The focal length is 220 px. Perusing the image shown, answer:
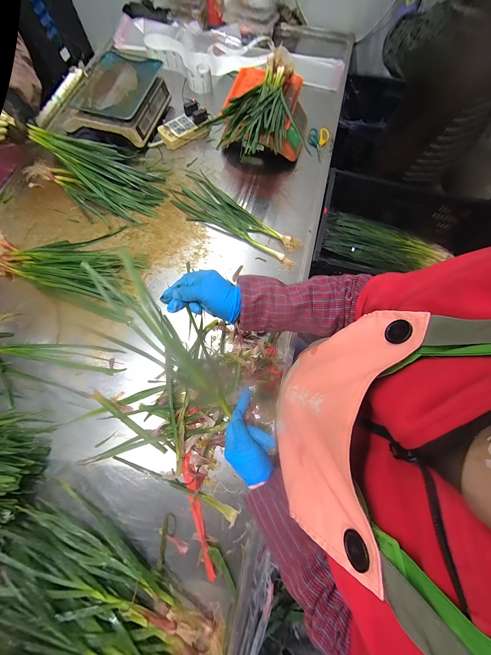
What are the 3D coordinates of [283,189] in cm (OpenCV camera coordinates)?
(13.8, -49.7, 77.3)

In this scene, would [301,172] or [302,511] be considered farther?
[301,172]

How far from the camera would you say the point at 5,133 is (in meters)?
0.640

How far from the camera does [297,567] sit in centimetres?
30.5

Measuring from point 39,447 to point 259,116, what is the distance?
3.487ft

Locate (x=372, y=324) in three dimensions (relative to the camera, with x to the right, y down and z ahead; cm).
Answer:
(14.3, -0.3, 24.4)

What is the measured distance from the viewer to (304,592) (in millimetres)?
292

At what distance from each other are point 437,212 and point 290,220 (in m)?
0.588

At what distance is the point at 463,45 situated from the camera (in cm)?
58.6

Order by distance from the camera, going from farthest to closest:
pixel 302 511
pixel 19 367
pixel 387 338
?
pixel 19 367, pixel 302 511, pixel 387 338

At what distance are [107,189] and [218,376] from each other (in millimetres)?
725

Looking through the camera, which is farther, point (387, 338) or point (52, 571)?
point (52, 571)

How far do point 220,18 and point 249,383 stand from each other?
1.685m

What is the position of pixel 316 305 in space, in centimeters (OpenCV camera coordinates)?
(12.0, -3.7, 36.4)

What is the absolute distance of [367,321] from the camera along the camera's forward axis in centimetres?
25.5

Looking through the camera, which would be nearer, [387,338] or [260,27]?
[387,338]

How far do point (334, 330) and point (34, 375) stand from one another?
768 millimetres

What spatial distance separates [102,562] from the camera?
1.484ft

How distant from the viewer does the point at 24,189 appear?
0.771 metres

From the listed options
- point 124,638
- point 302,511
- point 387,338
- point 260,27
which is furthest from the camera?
point 260,27

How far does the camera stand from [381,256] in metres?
0.716

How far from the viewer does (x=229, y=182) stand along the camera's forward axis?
793 mm

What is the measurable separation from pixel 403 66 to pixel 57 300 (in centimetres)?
123.6
